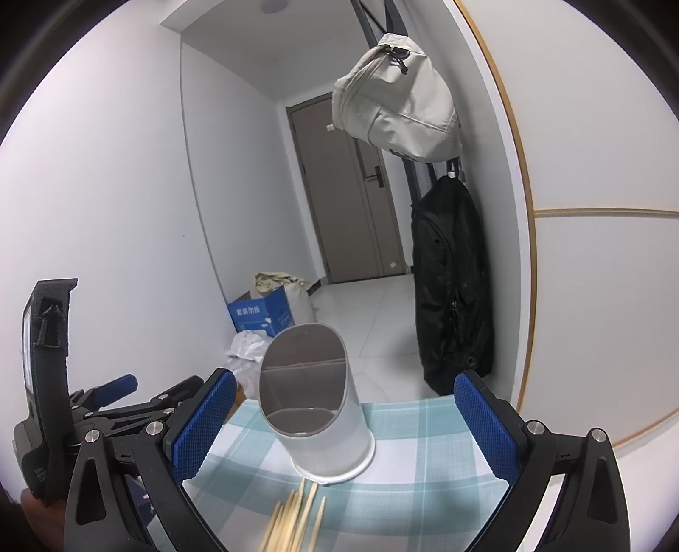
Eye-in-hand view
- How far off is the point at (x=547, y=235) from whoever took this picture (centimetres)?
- approximately 24.7 cm
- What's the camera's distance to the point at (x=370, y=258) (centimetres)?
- approximately 262.5 cm
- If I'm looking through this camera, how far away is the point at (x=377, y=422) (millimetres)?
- approximately 355 mm
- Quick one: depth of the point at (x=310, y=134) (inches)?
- approximately 90.2 in
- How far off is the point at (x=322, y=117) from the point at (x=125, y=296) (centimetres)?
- approximately 235.5 cm
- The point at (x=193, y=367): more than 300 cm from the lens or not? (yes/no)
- no
